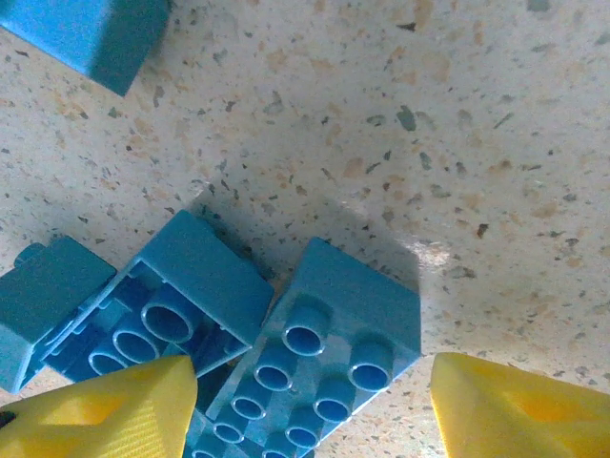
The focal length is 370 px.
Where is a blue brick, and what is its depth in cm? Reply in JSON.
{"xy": [192, 300], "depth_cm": 7.8}
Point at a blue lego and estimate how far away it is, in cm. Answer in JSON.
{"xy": [102, 38], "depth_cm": 6.0}
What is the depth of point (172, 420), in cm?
8.0
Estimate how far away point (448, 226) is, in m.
0.082
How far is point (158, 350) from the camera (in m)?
0.095
